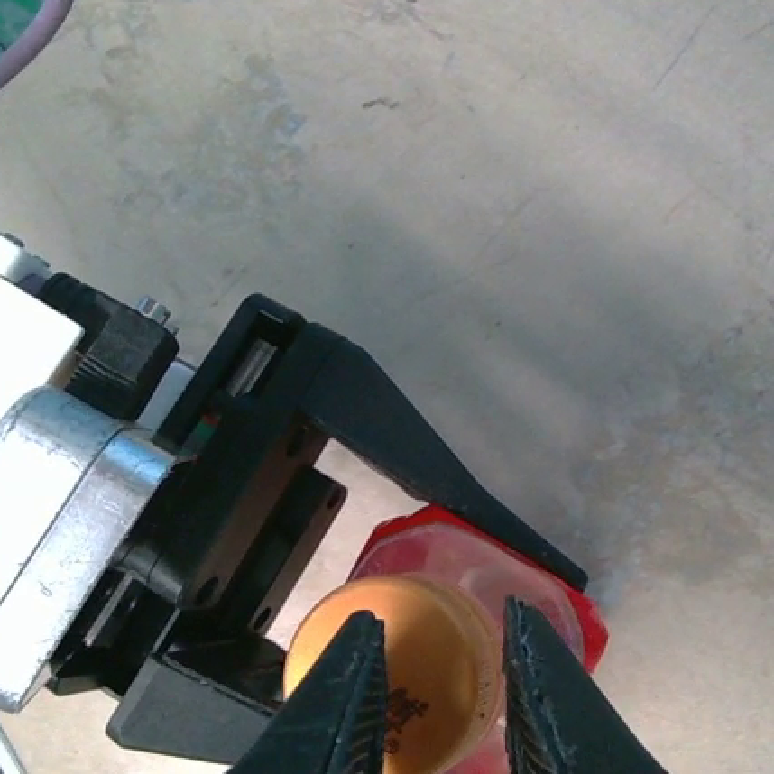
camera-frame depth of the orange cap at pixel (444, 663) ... 91 mm
